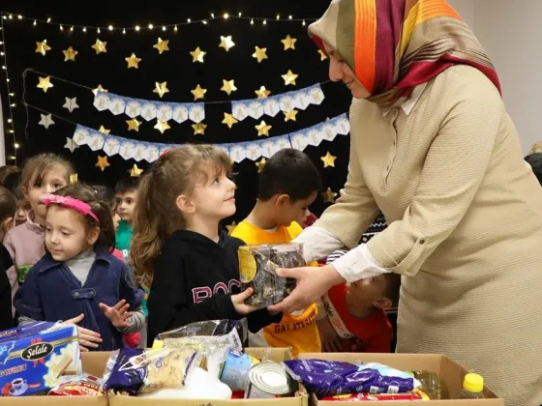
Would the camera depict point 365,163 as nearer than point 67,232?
Yes

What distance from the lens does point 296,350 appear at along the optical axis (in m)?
2.15

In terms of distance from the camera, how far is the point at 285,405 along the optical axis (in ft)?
3.11

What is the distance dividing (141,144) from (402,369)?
3572 millimetres

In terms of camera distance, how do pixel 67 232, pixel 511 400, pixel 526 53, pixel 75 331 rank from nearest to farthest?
pixel 75 331
pixel 511 400
pixel 67 232
pixel 526 53

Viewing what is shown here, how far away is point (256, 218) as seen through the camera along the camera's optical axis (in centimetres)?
235

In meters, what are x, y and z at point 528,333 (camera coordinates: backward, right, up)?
(-1.37, 0.62, -0.32)

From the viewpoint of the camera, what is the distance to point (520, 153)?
1.44 metres

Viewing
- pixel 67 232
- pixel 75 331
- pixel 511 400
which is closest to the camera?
pixel 75 331

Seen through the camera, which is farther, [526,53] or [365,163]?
[526,53]

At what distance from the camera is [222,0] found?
446 centimetres

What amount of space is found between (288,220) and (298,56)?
2573 mm

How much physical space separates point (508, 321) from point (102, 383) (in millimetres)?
960

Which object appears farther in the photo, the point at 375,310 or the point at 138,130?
the point at 138,130

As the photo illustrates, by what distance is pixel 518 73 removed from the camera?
4.07 meters

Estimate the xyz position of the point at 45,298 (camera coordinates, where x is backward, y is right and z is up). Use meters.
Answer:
(-1.97, -0.83, -0.35)

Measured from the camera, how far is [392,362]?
4.00 feet

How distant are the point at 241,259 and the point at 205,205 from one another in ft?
1.42

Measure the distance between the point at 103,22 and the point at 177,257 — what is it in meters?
3.32

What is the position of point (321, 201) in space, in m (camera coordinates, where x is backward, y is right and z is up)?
(-4.70, 0.43, 0.01)

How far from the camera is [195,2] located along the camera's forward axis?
14.5 ft

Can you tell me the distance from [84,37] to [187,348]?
12.6 ft

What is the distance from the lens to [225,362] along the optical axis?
1.07 m
